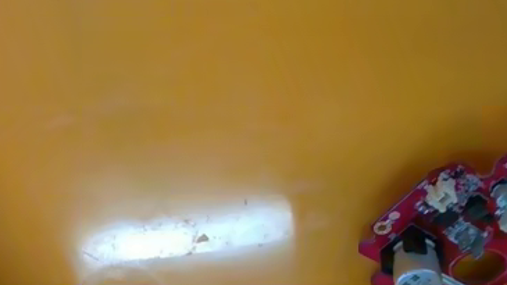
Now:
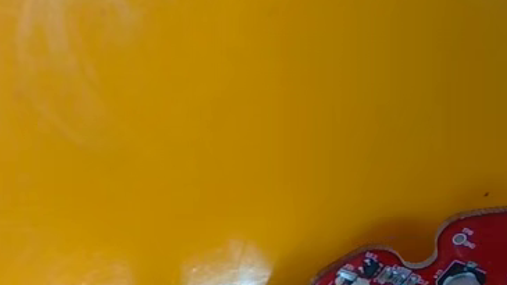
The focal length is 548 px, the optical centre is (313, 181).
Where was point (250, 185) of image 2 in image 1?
[398, 119]
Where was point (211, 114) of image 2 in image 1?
[389, 78]
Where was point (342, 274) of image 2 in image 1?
[442, 174]
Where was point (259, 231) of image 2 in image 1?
[395, 145]
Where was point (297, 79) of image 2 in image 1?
[438, 66]
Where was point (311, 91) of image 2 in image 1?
[444, 73]
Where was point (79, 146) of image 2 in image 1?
[316, 84]
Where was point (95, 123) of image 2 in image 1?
[328, 73]
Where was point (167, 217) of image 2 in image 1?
[349, 130]
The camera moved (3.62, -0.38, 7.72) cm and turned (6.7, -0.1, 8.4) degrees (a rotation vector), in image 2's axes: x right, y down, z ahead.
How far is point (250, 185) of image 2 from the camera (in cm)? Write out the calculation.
Same point in image 1: (398, 119)
Lens distortion: small
With the camera's turn undone = (398, 119) rotated by (-6.7, 0.1, -8.4) degrees = (393, 171)
Parallax in x = 393 - 250 = 143 px
Pixels from centre = 393 - 313 = 80 px
Depth = (focal length · move right - pixels from centre · move ahead) / parallax = (548 · 3.62 - 80 · 7.72) / 143 = (1983.76 - 617.6) / 143 = 1366.16 / 143 = 9.6 cm
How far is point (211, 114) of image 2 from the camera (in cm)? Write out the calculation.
Same point in image 1: (389, 78)
Lens distortion: small
With the camera's turn undone = (389, 78) rotated by (-6.7, 0.1, -8.4) degrees = (378, 133)
Parallax in x = 378 - 211 = 167 px
Pixels from centre = 378 - 313 = 65 px
Depth = (focal length · move right - pixels from centre · move ahead) / parallax = (548 · 3.62 - 65 · 7.72) / 167 = (1983.76 - 501.8) / 167 = 1481.96 / 167 = 8.9 cm
